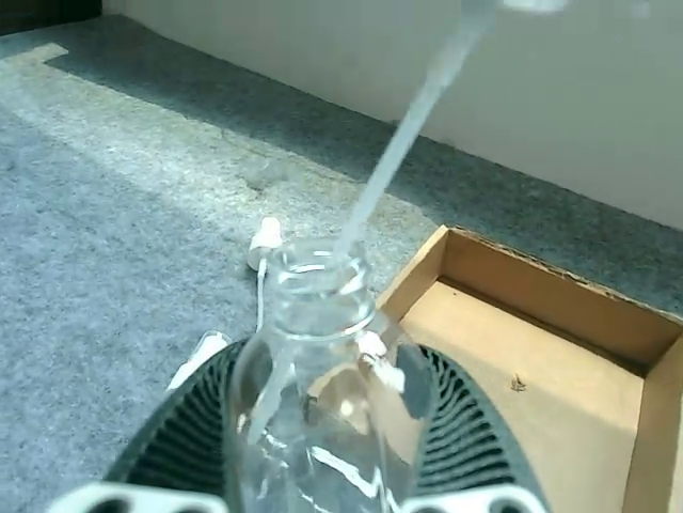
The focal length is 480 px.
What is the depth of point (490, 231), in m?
0.381
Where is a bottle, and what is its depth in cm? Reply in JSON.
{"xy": [335, 435], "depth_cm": 10.0}
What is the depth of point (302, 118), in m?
0.494
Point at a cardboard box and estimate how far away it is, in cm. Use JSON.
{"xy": [577, 363], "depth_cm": 28.6}
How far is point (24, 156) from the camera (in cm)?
39.6
